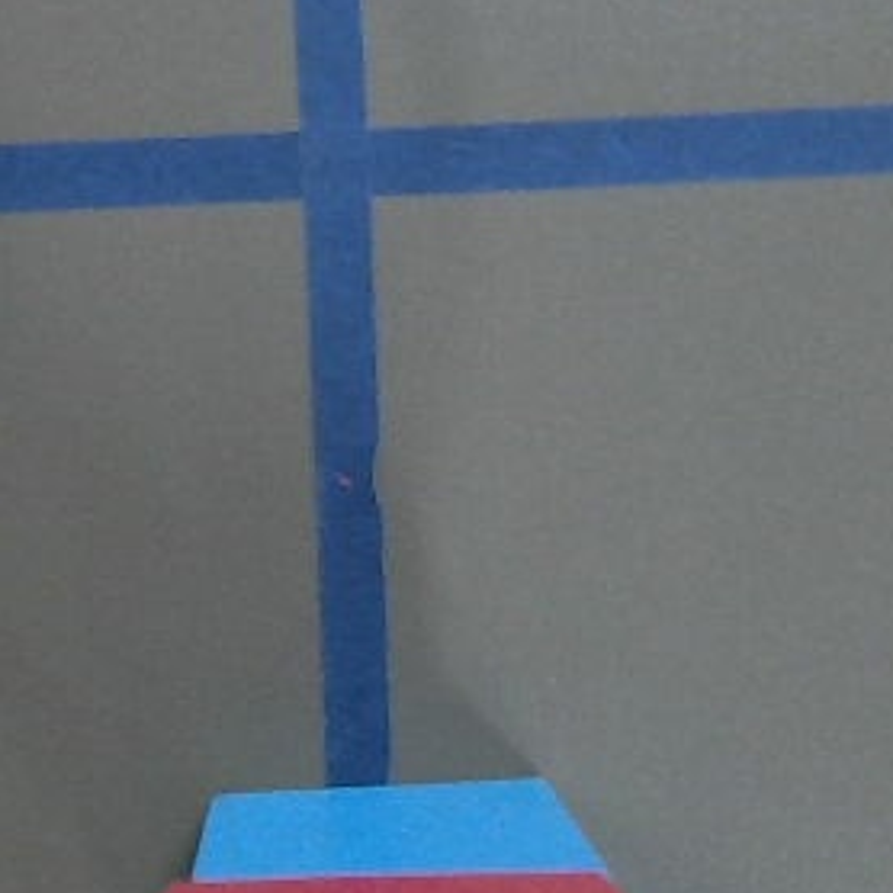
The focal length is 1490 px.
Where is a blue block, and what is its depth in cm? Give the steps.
Position in the image: (509, 823)
Endpoints: (202, 834), (575, 825)
Apparent span = √((575 − 202)² + (834 − 825)²) = 373 px
Physical span ≈ 5.0 cm
Distance = focal length × physical span / apparent span = 1490 × 5.0 / 373 = 20.0 cm
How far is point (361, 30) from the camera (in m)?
0.222
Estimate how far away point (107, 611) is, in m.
0.224
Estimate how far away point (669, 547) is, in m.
0.223
